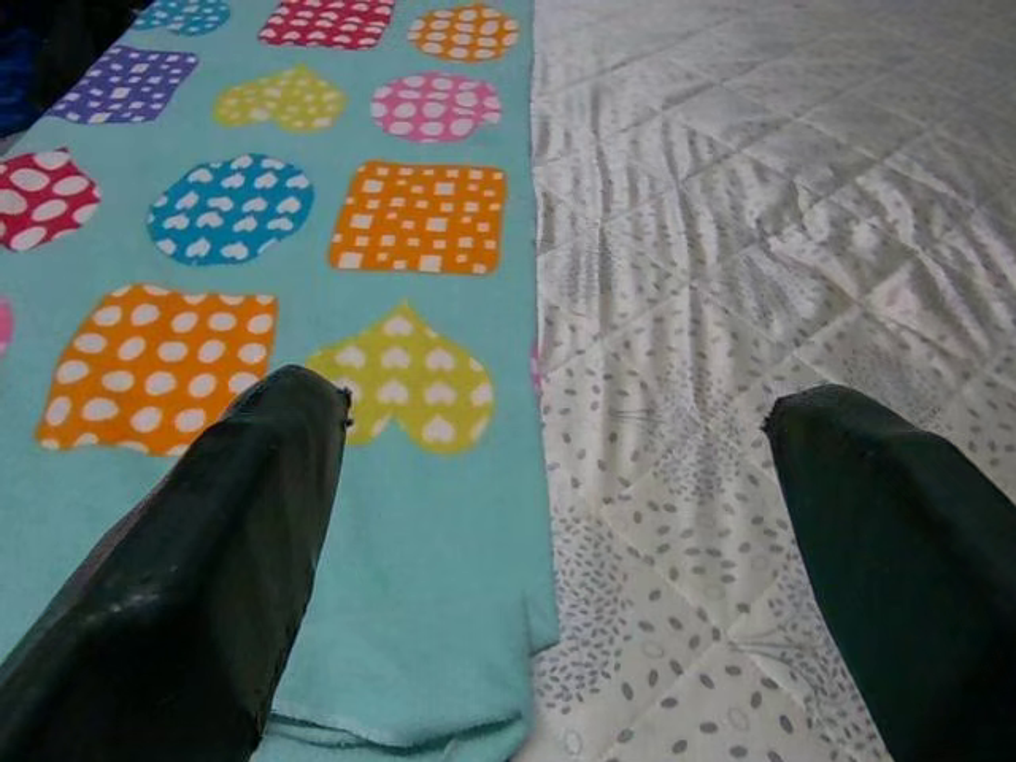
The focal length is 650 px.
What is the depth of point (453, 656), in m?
0.326
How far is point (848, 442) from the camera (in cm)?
8.1
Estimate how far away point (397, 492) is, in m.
0.387
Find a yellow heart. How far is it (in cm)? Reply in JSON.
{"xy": [404, 372], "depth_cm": 44.2}
